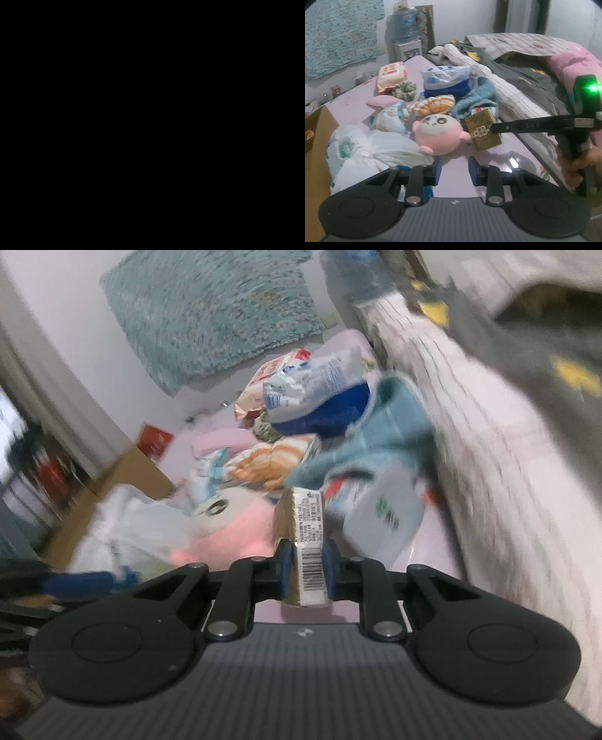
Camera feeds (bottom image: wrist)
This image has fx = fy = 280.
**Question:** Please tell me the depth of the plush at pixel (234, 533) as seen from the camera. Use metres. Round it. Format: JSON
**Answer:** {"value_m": 0.22}

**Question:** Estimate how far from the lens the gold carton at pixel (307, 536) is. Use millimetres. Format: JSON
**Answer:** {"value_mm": 128}

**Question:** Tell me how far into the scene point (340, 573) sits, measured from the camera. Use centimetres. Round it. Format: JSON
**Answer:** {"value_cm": 9}

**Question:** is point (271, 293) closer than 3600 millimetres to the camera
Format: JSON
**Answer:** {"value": true}

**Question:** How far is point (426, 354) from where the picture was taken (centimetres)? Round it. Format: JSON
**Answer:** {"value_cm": 21}

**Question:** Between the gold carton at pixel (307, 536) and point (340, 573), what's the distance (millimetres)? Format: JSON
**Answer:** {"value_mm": 36}

